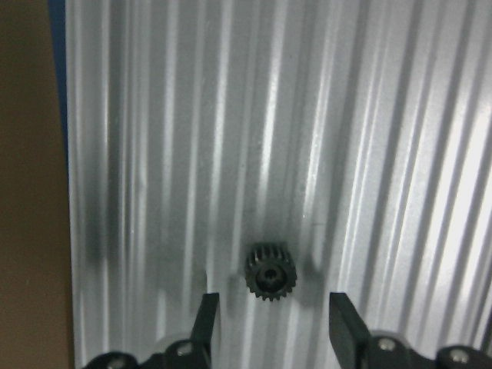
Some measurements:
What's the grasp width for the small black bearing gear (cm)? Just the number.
2.1
